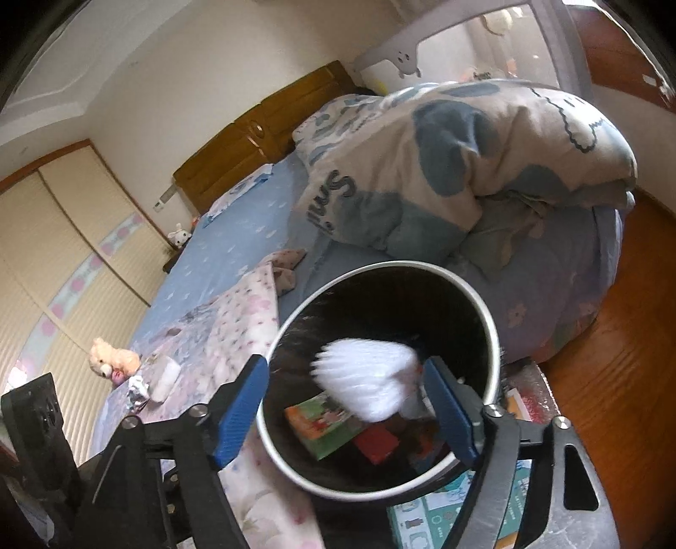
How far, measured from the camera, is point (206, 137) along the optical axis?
179.1 centimetres

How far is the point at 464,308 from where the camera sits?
18.4 cm

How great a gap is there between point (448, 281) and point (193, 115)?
2.545 metres

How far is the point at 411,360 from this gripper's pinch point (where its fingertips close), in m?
0.062

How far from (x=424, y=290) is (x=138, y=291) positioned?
2.397 meters

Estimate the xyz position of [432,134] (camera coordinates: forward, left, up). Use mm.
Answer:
(259, -107, 187)

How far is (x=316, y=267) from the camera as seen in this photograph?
0.477m

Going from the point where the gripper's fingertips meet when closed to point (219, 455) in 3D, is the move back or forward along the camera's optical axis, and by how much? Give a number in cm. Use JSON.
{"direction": "back", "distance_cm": 7.0}

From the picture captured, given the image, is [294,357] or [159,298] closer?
[294,357]

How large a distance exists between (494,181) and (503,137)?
0.060 m

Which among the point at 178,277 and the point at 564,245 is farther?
the point at 178,277

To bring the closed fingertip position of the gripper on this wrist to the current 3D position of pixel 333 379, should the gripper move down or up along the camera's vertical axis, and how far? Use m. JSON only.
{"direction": "down", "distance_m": 0.025}

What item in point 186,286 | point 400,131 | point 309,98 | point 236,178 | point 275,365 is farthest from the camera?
point 236,178

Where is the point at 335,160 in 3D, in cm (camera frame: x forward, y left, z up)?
(38.3, 1.3, 20.8)

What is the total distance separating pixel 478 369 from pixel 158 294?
1.581 meters

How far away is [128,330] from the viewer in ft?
4.907

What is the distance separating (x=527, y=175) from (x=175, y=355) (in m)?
0.641

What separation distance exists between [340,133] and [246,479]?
122.5 centimetres

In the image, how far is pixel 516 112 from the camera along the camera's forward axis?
203 millimetres

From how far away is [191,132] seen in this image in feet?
5.685

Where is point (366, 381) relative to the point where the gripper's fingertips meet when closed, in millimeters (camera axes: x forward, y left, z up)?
(31, -14, -23)

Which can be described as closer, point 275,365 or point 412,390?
point 412,390

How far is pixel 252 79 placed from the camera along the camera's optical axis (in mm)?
1559

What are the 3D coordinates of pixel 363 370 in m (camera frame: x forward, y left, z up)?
(0.167, -0.013, -0.054)

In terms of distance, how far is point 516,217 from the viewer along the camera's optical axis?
12.00 inches

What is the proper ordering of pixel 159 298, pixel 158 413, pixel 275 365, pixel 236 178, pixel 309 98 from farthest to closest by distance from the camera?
pixel 236 178 > pixel 309 98 > pixel 159 298 > pixel 158 413 > pixel 275 365

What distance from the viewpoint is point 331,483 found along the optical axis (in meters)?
0.151
